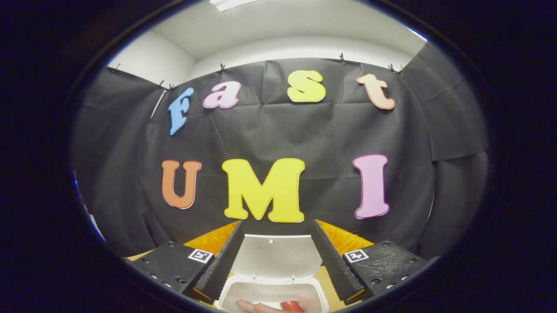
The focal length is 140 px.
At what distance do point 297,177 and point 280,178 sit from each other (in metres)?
0.07

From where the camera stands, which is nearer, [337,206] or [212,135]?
[337,206]

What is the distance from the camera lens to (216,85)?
26.51 inches

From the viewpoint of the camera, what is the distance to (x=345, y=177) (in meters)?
0.50

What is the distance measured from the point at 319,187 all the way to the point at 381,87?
70.8 centimetres

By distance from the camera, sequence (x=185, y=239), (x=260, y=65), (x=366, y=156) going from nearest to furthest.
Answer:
(x=366, y=156) → (x=185, y=239) → (x=260, y=65)

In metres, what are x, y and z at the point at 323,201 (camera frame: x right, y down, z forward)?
(0.173, 0.180, 0.505)

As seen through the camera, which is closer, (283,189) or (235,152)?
(283,189)

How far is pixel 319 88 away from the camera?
22.77 inches

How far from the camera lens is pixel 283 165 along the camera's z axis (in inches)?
21.49

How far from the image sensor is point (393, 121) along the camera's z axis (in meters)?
0.47

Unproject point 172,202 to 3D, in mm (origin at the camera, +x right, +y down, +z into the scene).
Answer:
(-594, 261, 565)

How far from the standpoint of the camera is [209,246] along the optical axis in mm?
82

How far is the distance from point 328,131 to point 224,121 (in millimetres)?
483

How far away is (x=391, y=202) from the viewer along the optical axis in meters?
0.43

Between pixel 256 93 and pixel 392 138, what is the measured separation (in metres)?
0.71

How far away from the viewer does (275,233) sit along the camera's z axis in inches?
20.35

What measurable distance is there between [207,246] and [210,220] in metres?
0.59

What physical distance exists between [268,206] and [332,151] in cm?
35.9

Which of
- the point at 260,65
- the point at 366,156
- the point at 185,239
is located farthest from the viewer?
the point at 260,65

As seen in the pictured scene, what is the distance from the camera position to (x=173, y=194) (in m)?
0.57

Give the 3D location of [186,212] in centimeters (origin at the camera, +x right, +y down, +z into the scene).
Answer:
(-48.3, 30.1, 55.4)
